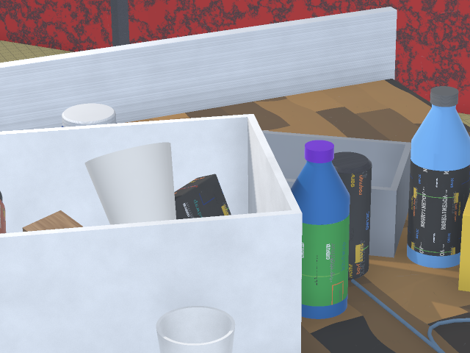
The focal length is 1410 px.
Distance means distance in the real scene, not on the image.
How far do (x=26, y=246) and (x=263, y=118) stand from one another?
0.77 metres

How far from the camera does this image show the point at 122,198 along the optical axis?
4.533 ft

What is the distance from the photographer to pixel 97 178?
4.573ft

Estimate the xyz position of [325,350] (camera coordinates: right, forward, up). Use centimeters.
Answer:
(9.1, 141.6, -17.4)

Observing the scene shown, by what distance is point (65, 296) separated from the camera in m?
1.31

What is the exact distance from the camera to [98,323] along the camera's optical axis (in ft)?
4.35

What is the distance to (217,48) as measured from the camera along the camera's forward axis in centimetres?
202.4

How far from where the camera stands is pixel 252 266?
1327 mm

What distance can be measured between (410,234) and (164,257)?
1.247 ft

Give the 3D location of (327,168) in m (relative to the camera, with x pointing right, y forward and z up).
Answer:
(0.093, 1.428, 0.009)

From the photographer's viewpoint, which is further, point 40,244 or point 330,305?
point 330,305

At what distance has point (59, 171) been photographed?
1530 millimetres

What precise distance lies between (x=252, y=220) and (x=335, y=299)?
20.6cm

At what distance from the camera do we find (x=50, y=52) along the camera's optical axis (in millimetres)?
5077

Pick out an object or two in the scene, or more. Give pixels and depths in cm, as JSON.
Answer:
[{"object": "cup", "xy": [135, 184], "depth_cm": 137.8}]

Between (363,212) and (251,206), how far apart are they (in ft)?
0.41

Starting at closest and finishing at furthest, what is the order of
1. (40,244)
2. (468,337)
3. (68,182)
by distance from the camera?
(40,244), (468,337), (68,182)

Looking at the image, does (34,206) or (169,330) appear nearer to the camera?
(169,330)
